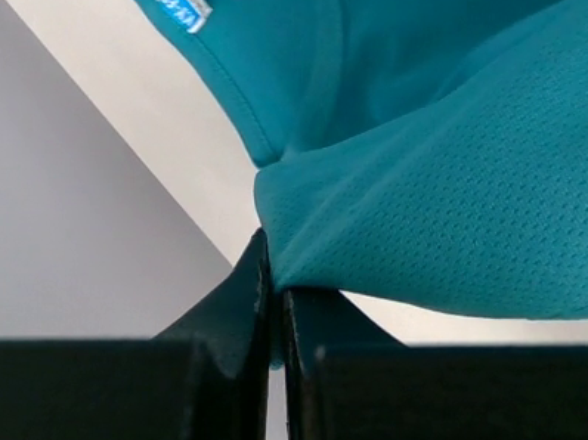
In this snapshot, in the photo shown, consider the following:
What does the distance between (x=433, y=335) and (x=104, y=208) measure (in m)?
0.208

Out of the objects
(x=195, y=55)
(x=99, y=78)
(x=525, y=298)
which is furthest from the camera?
(x=99, y=78)

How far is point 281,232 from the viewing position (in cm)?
12.2

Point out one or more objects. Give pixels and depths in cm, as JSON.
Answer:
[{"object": "fabric", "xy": [514, 152], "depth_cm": 10.4}, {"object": "white neck label", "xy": [182, 0], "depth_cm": 26.0}]

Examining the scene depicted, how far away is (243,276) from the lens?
111 mm

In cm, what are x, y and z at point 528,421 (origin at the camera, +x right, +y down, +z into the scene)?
(1.3, 1.1, 3.3)

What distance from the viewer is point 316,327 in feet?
0.284

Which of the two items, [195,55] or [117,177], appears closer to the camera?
[195,55]

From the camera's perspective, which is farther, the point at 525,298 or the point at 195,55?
the point at 195,55

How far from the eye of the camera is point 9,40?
352 millimetres

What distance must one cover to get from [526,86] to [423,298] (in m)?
0.045

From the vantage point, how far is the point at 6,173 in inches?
13.03

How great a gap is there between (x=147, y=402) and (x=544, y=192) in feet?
0.281

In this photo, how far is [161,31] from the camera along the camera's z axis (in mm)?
275

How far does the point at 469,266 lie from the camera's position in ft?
0.336

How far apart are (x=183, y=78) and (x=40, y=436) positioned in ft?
0.901

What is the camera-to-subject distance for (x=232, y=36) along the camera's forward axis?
0.258 m

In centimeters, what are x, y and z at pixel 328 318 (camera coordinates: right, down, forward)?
(0.5, 1.5, 9.1)
